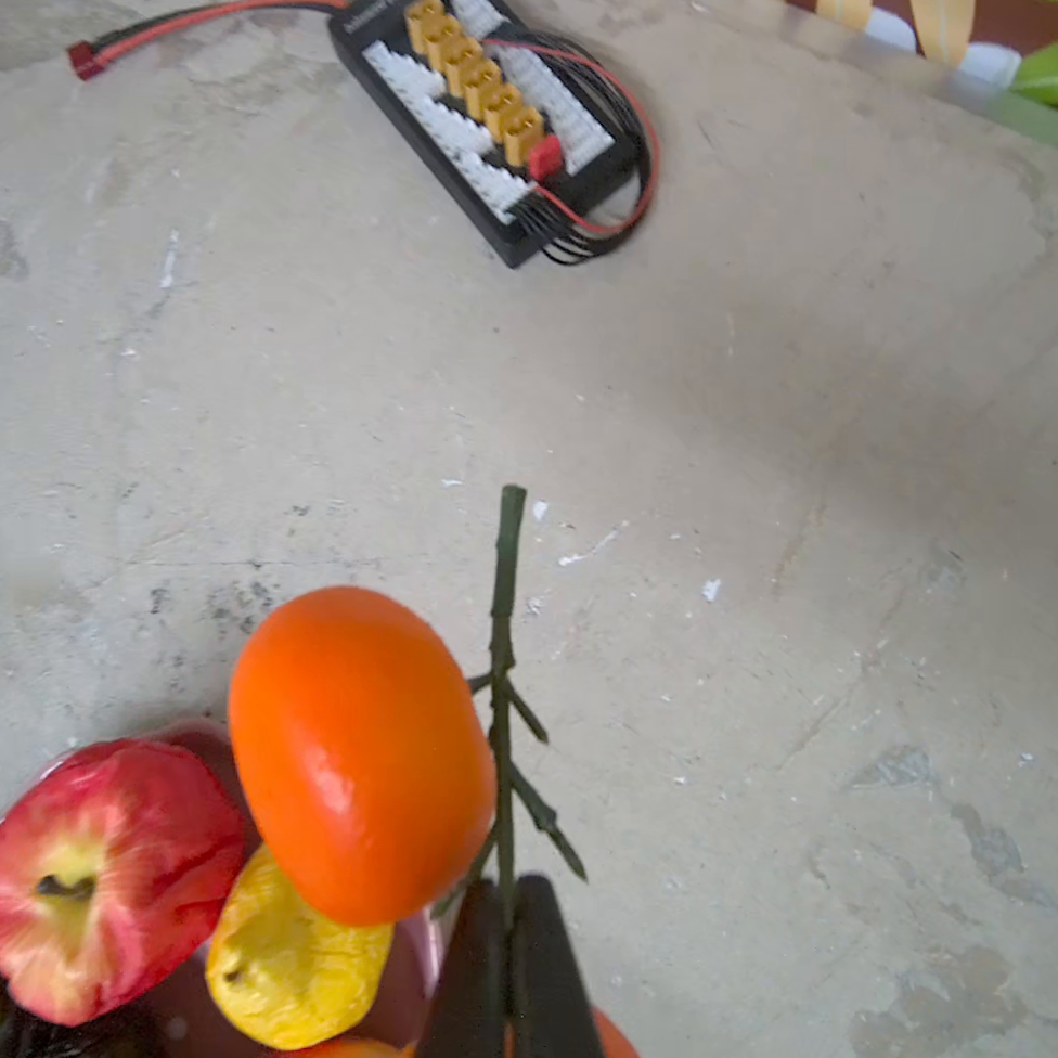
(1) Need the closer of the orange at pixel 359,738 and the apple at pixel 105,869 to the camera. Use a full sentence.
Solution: Weighing the orange at pixel 359,738 against the apple at pixel 105,869 for camera distance, the nearer is the orange.
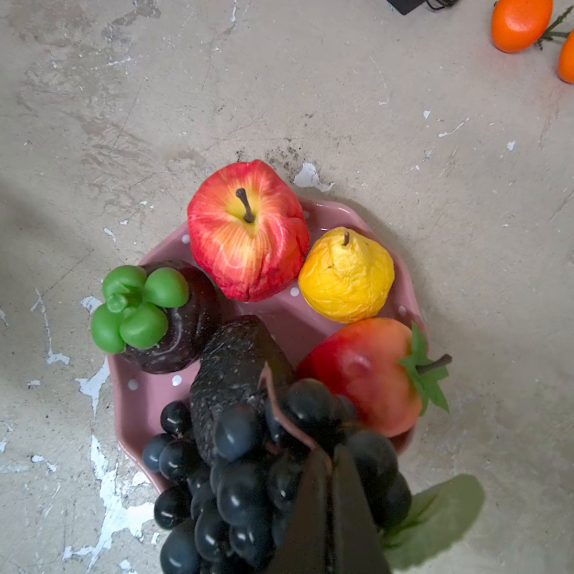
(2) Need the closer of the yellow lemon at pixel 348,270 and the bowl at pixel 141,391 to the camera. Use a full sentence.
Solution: Weighing the yellow lemon at pixel 348,270 against the bowl at pixel 141,391 for camera distance, the nearer is the yellow lemon.
